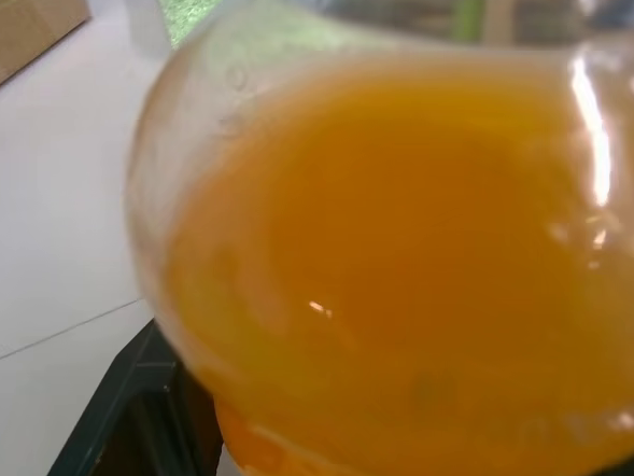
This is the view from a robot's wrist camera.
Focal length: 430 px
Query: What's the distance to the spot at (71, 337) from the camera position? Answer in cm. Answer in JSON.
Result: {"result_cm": 14.2}
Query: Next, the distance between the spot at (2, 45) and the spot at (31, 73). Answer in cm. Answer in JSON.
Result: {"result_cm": 1.9}
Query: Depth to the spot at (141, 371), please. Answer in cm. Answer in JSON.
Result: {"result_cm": 6.4}
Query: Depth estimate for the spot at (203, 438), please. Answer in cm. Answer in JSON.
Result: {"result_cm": 6.7}
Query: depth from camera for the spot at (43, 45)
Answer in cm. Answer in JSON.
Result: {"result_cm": 25.5}
